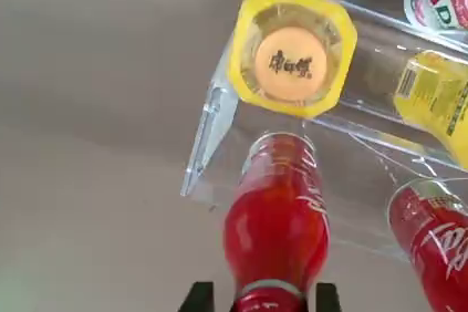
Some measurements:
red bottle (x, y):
[277, 215]
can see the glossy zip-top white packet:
No
